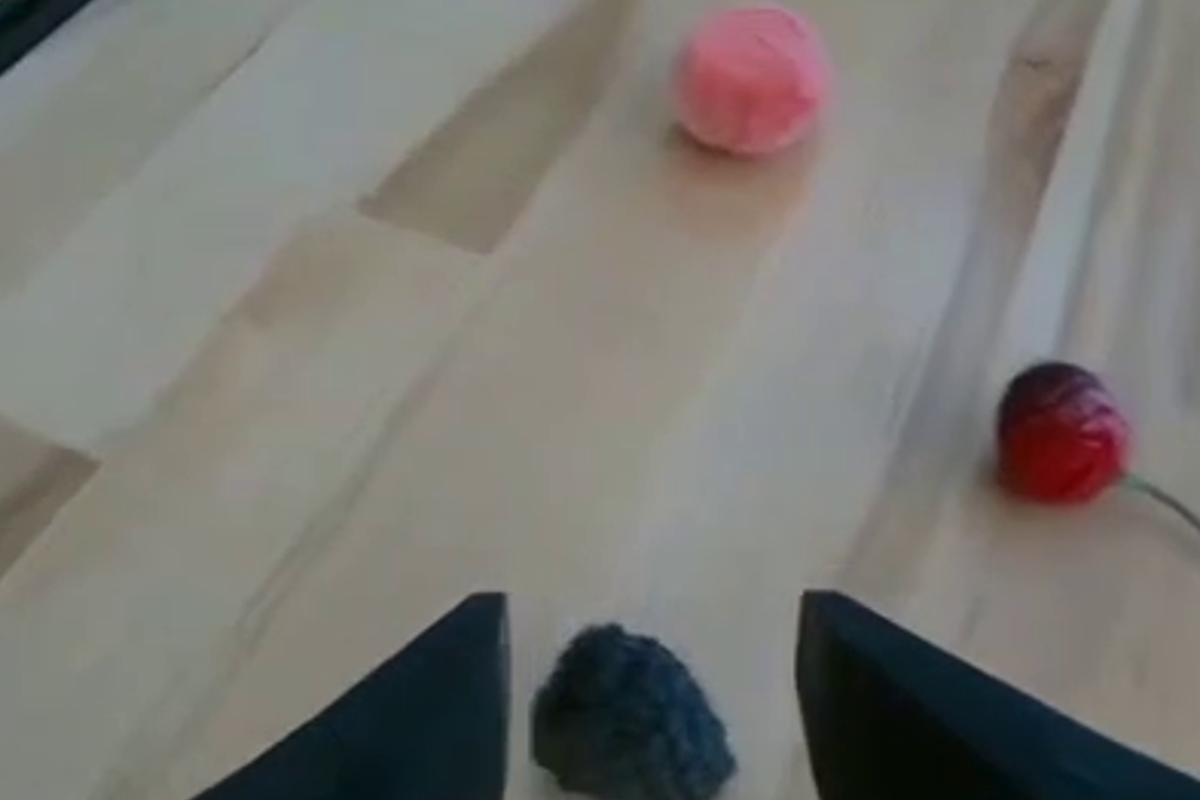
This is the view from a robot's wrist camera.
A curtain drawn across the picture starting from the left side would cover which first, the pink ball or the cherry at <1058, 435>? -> the pink ball
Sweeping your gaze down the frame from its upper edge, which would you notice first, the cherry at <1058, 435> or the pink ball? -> the pink ball
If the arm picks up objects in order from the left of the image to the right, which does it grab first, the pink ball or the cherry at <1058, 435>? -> the pink ball
